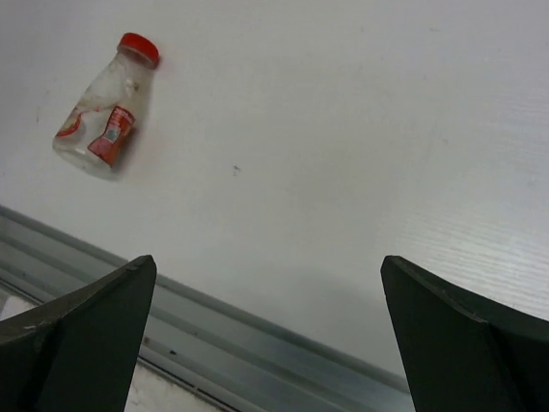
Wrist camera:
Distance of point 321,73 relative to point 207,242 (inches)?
7.2 in

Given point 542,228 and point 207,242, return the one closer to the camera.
Point 542,228

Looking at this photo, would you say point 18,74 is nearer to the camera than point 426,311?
No

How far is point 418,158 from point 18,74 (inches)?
20.4 in

